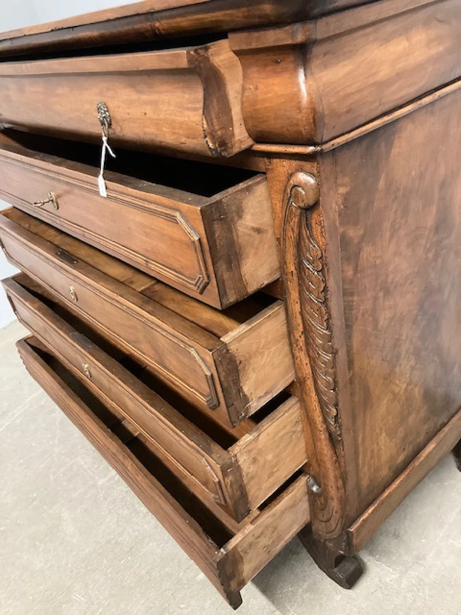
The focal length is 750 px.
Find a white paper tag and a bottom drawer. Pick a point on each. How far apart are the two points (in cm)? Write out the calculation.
White paper tag: pixel (102, 164), depth: about 122.8 cm
Bottom drawer: pixel (169, 494), depth: about 151.4 cm
Offset across the image: about 62.0 cm
Depth offset = 151.4 - 122.8 = 28.6 cm
Total distance = sqrt(offset across the image^2 + depth offset^2) = sqrt(62.0^2 + 28.6^2) = 68.3 cm
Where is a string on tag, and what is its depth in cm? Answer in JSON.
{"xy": [106, 145], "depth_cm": 121.7}
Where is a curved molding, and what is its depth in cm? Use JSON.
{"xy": [312, 349], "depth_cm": 122.2}
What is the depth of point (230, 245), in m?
1.101
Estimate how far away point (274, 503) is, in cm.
137.4
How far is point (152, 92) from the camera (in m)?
1.090
